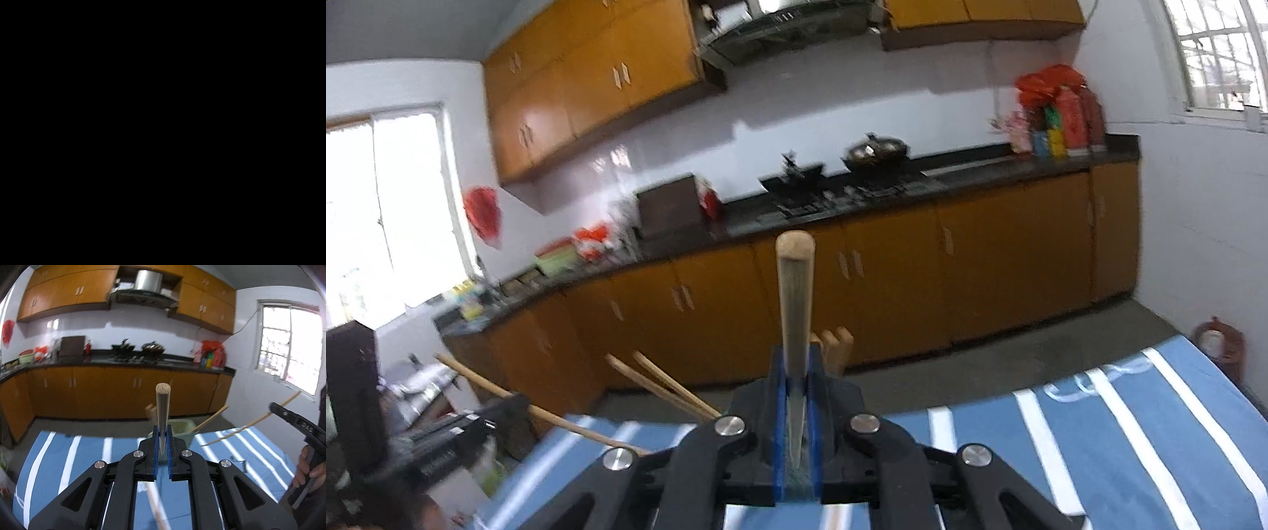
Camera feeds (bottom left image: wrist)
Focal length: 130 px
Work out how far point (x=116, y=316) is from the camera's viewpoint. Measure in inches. 57.2in
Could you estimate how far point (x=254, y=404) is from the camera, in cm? 148.6cm
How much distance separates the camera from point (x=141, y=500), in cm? 24.7cm
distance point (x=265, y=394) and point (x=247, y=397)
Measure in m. 0.333m
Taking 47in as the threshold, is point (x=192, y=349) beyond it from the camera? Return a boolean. True
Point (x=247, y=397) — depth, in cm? 160.7cm
